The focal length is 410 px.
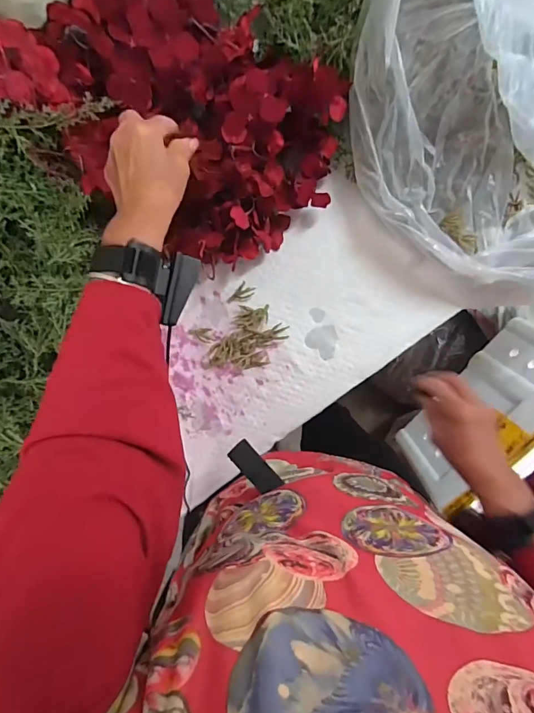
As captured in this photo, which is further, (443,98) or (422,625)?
(443,98)

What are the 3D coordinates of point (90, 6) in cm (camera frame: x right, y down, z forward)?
(-17.6, -35.1, 42.0)

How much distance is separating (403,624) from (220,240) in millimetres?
403

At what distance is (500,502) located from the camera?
1.336 feet

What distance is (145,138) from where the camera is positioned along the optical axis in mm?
366

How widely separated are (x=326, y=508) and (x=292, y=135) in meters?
0.45

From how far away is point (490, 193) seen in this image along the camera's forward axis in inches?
19.68

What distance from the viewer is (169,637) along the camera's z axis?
0.812 feet

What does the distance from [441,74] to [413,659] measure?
1.790 feet

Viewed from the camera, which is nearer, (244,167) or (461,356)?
(244,167)

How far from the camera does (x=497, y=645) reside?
21.2cm

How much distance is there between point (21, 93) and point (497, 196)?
0.54m

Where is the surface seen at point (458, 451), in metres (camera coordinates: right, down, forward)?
(0.208, 0.103, 0.439)

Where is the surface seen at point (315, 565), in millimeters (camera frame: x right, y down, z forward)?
(33, 139, 270)

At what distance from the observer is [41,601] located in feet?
0.73

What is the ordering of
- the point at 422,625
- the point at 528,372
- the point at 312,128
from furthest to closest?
the point at 528,372, the point at 312,128, the point at 422,625

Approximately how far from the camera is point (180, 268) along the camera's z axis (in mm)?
389

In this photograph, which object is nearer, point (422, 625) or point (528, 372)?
point (422, 625)

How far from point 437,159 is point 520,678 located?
0.51m

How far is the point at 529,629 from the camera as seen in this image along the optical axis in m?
0.23

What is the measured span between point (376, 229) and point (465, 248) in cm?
11.5

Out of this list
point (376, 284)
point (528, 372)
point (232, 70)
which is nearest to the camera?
point (232, 70)

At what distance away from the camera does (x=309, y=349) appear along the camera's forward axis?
1.877 ft
